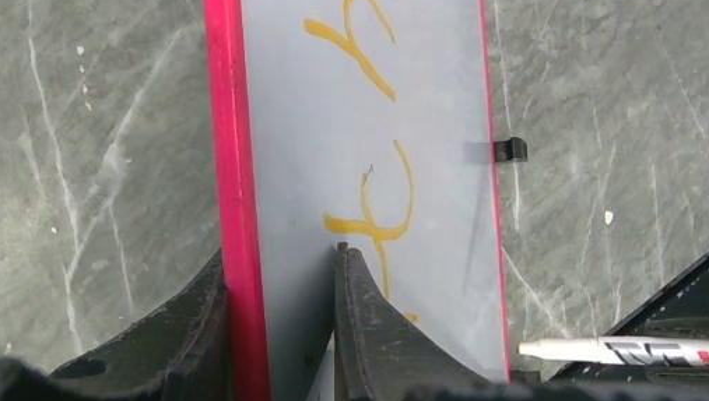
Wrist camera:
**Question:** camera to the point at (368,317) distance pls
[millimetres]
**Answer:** 100 mm.

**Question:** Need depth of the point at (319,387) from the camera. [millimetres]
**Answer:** 136 mm.

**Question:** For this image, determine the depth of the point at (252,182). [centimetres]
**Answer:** 11.3 cm.

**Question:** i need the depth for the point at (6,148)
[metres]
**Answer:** 0.293 m.

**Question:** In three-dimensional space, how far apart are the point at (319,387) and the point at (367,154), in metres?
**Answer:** 0.069 m.

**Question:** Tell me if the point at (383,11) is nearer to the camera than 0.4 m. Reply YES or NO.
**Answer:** YES.

